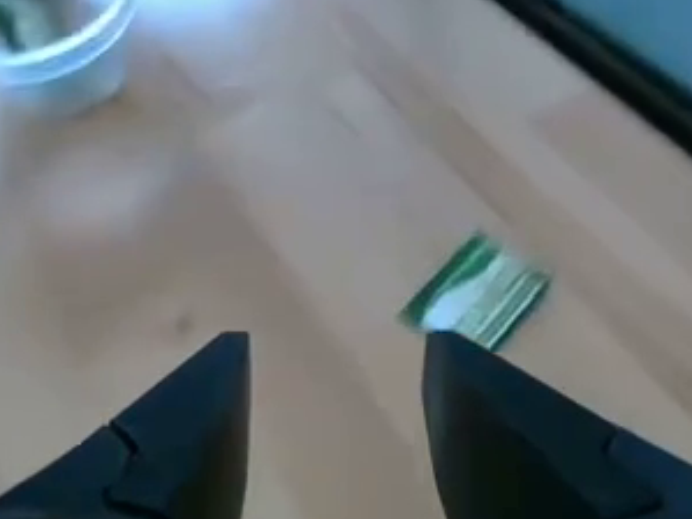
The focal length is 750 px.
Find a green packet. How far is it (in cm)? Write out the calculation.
Position in the image: (480, 297)
Opposite edges: (443, 269), (513, 330)
Size in pixels = sqrt((513 - 443)**2 + (330 - 269)**2) = 93 px
Physical size ~ 3.8 cm
Distance = focal length * physical size / size in pixels = 750 * 3.8 / 93 = 30.6 cm
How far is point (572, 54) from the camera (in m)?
0.385
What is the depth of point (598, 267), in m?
0.309
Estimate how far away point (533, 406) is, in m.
0.082
